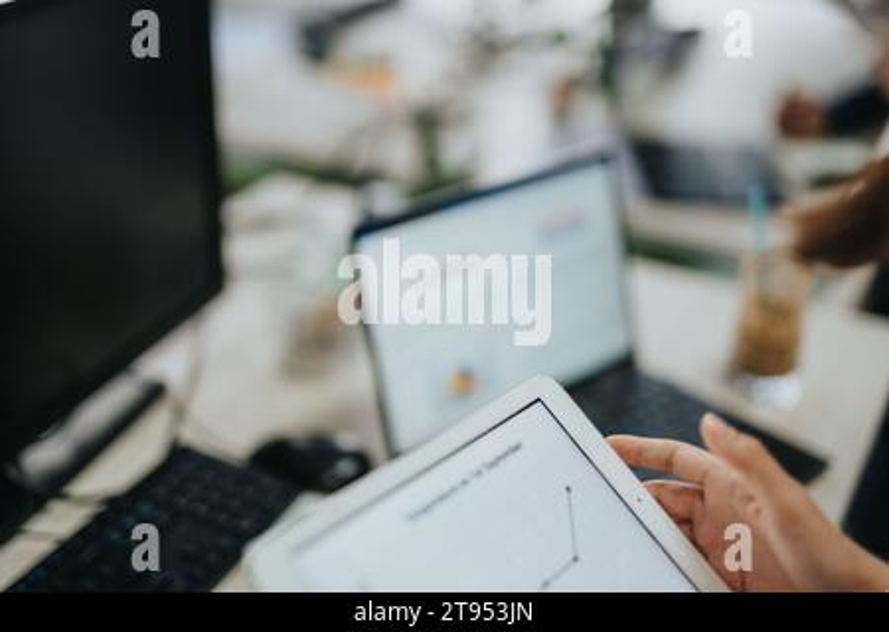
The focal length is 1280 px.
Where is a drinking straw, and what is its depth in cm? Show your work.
Pixel: (757, 218)
Endpoints: (755, 186), (761, 251)
Apparent size = sqrt((761 - 755)^2 + (251 - 186)^2) = 65 px
Physical size ≈ 5.5 cm
Depth = focal length * physical size / apparent size = 1280 * 5.5 / 65 = 108.3 cm
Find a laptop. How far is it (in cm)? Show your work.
Pixel: (575, 316)
Endpoints: (354, 241), (824, 463)
Apparent size = sqrt((824 - 354)^2 + (463 - 241)^2) = 520 px
Physical size ≈ 36.5 cm
Depth = focal length * physical size / apparent size = 1280 * 36.5 / 520 = 89.8 cm
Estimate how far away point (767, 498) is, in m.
0.640
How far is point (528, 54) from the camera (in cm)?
145.9
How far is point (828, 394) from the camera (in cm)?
98.9
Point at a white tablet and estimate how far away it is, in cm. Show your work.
Pixel: (492, 516)
Endpoints: (251, 548), (654, 500)
Apparent size = sqrt((654 - 251)^2 + (548 - 500)^2) = 406 px
Physical size ≈ 20.4 cm
Depth = focal length * physical size / apparent size = 1280 * 20.4 / 406 = 64.3 cm
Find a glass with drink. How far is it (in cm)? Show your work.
Pixel: (771, 328)
Endpoints: (767, 403), (775, 251)
Apparent size = sqrt((775 - 767)^2 + (403 - 251)^2) = 152 px
Physical size ≈ 12.0 cm
Depth = focal length * physical size / apparent size = 1280 * 12.0 / 152 = 101.1 cm
